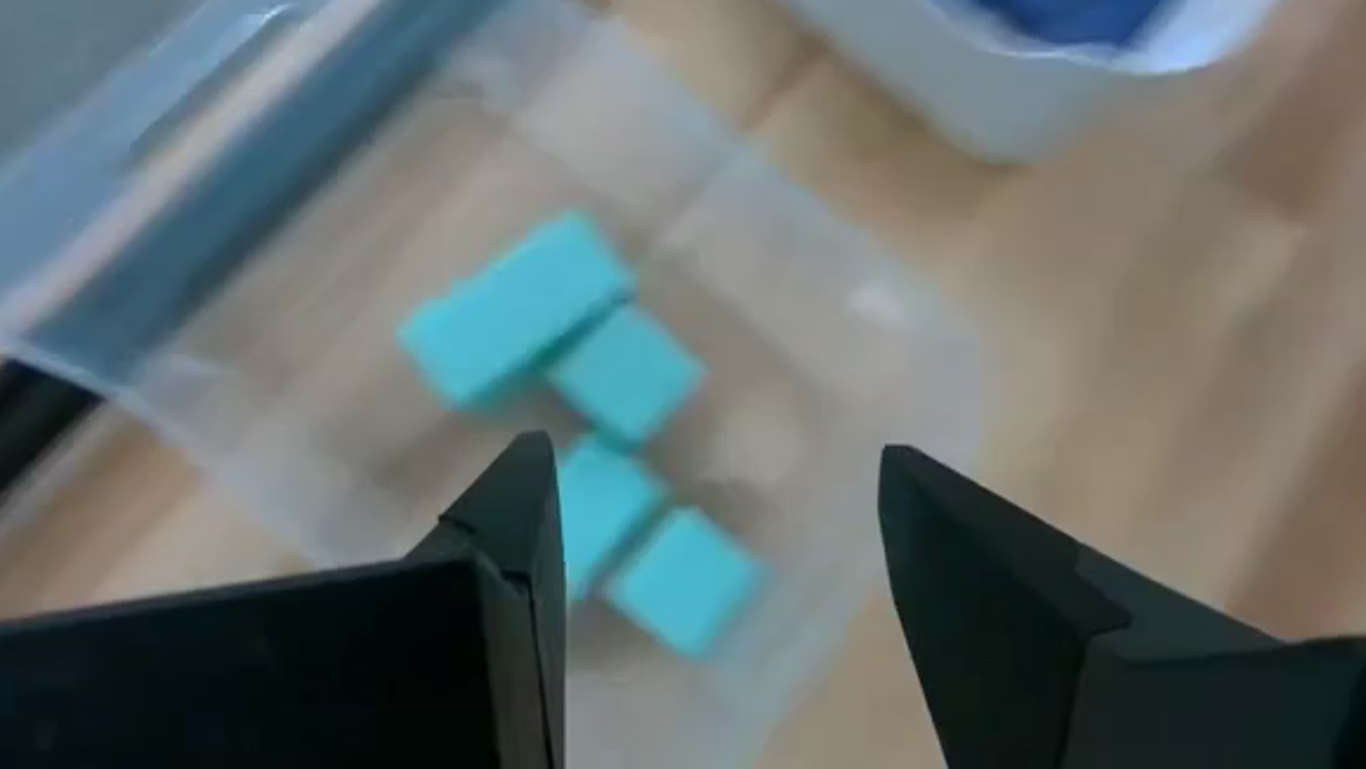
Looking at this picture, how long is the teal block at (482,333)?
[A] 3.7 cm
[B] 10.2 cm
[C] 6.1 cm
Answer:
[C]
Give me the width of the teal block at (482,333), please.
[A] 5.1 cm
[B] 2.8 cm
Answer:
[B]
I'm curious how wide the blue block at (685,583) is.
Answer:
3.1 cm
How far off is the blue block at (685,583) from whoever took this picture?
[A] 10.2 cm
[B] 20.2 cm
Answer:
[B]
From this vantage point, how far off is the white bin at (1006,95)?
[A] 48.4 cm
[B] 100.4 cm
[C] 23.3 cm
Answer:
[C]
